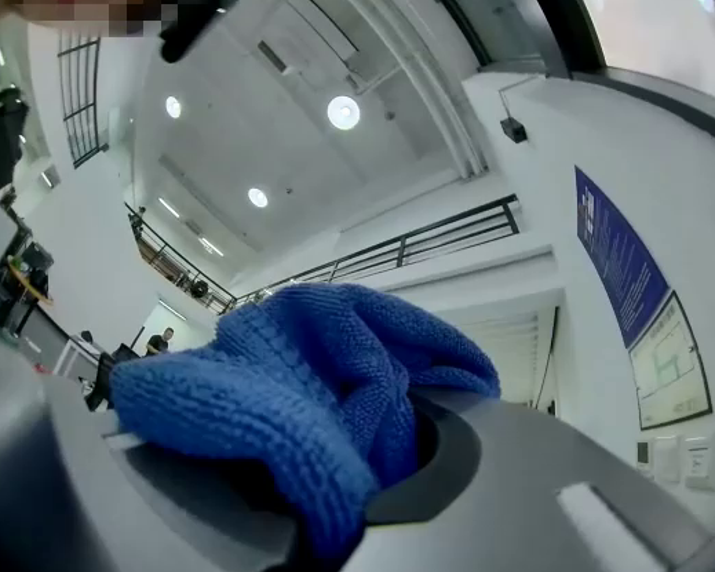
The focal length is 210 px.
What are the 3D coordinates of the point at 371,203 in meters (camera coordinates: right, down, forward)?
(0.271, -1.638, 3.914)

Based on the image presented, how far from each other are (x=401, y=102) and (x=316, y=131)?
1637 mm

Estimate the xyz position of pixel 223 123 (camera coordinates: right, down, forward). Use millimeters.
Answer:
(-2781, -3272, 3107)

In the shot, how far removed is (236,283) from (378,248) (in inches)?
205.14

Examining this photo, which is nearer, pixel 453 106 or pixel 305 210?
pixel 453 106

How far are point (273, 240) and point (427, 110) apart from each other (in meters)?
4.80

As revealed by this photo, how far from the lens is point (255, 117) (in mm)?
3054

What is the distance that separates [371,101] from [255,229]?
4085 millimetres

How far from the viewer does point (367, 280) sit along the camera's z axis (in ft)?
7.16

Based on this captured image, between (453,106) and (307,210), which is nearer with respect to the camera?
(453,106)

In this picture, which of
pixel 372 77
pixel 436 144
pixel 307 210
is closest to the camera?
pixel 372 77

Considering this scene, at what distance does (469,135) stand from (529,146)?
86.28 inches

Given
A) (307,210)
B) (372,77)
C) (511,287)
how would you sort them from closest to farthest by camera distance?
1. (511,287)
2. (372,77)
3. (307,210)

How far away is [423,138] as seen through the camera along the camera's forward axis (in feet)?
10.54

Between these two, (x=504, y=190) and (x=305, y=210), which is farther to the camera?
(x=305, y=210)

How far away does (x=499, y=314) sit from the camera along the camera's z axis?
129.8cm

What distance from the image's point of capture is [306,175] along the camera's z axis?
3.91 meters

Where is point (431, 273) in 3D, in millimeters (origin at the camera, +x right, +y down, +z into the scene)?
(613, -97, 1652)

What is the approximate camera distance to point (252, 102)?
111.52 inches

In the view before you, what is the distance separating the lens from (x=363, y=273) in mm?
2823

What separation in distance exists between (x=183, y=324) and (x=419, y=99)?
7.10 meters

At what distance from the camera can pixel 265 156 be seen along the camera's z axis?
11.917 feet

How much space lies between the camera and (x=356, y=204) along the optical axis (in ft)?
13.47
